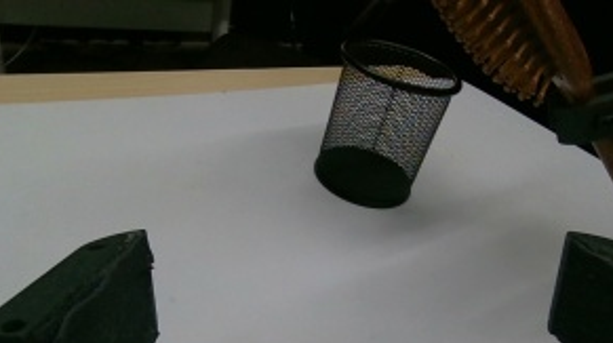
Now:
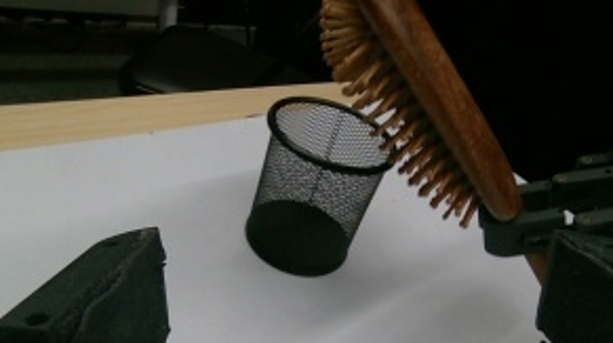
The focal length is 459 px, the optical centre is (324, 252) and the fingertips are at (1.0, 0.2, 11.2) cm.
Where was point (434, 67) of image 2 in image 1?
out of view
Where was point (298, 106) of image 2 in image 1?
[368, 45]
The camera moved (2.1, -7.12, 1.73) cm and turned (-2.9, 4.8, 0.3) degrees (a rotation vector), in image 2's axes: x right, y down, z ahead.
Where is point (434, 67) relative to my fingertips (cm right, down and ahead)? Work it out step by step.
Match in image 1: out of view, so can't triangulate
Depth by eye ≈ 18.0 cm
Right of the camera = (x - centre x) × depth / focal length = (434 - 324) × 18.0 / 459 = 4.3 cm
Down from the camera = (y - centre y) × depth / focal length = (67 - 252) × 18.0 / 459 = -7.3 cm
Offset = (right, down, depth) - fingertips = (4.3, -7.3, 18.0) - (1.0, 0.2, 11.2) = (3.3, -7.5, 6.8) cm
Between the fingers? no
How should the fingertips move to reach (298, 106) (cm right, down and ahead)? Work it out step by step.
Match in image 1: (368, 45)
Lens distortion: small
With the camera's turn undone = (368, 45) rotated by (2.9, -4.8, -0.3) degrees = (329, 17)
Parallax in y = 17 - 106 = -89 px
Pixels from centre = 17 - 252 = -235 px
Depth = (focal length × move down - pixels from centre × move ahead) / parallax = (459 × (-7.12) - (-235) × 1.73) / (-89) = (-3268.08 - (-406.55)) / (-89) = -2861.53 / (-89) = 32.2 cm
Right of the camera = (x - centre x) × depth / focal length = (298 - 324) × 32.2 / 459 = -1.8 cm
Down from the camera = (y - centre y) × depth / focal length = (106 - 252) × 32.2 / 459 = -10.2 cm
Offset = (right, down, depth) - fingertips = (-1.8, -10.2, 32.2) - (1.0, 0.2, 11.2) = (-2.8, -10.4, 21.0) cm
Between the fingers? no
